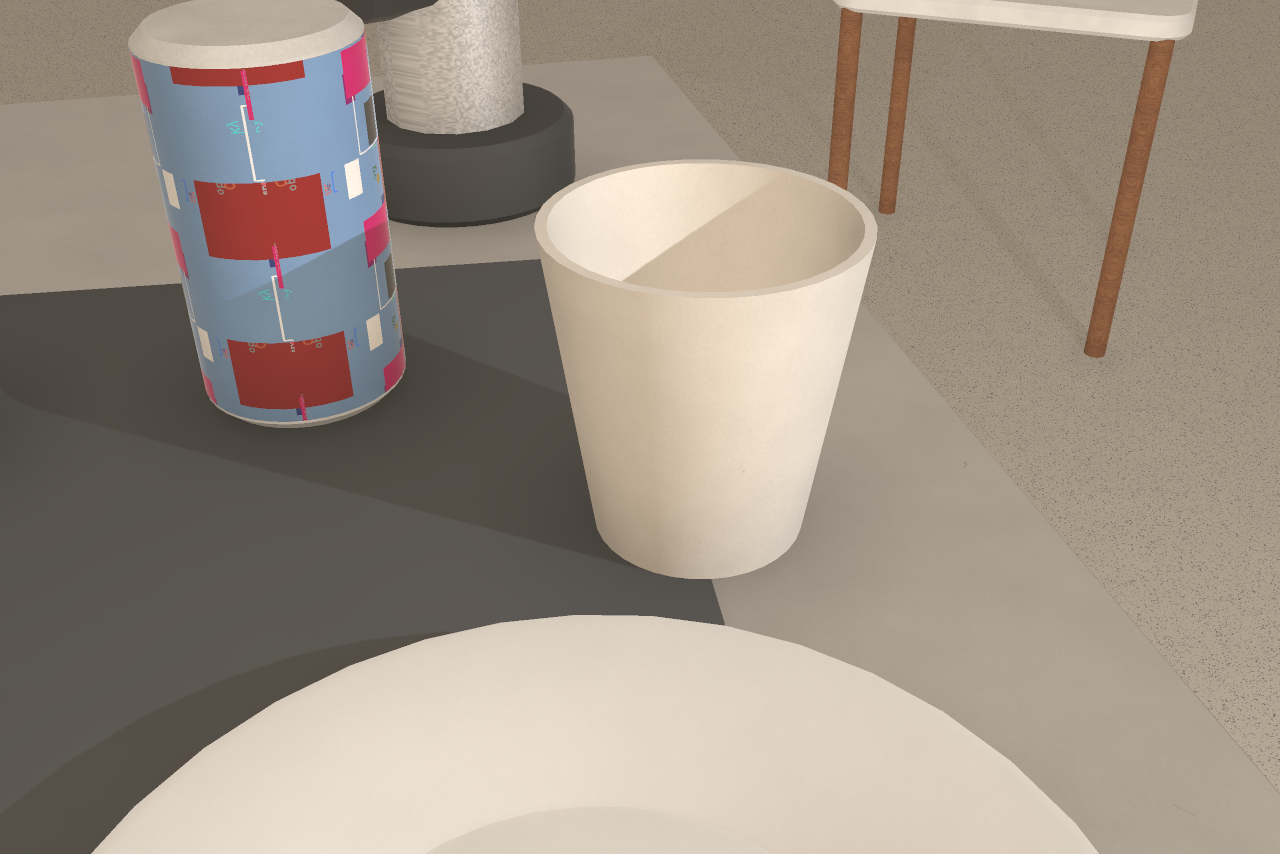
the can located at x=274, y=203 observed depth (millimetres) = 356
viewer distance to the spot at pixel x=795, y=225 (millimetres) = 342
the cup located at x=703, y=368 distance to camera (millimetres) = 290
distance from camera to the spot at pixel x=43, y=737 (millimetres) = 290
